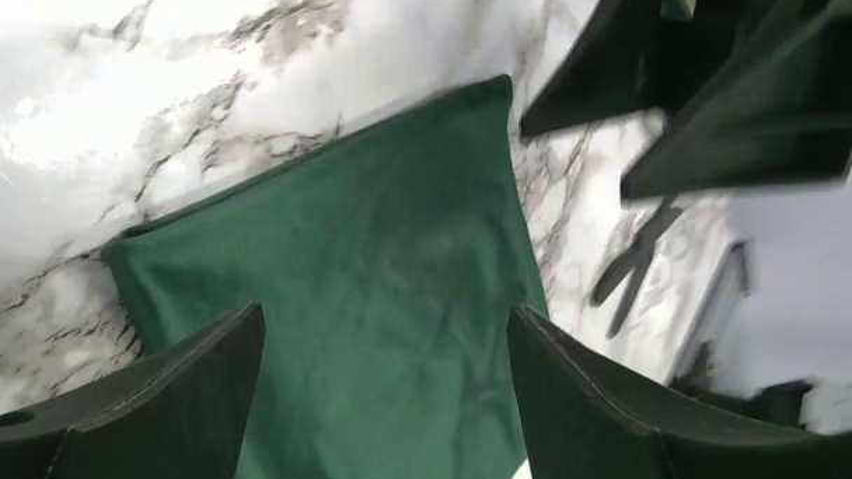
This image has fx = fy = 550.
On a centred gripper, which side is a bumper pad against the marble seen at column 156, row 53 least needed, right or left?

right

Coming at the marble from the side opposite the gripper: is that from the left or right in the image?

left

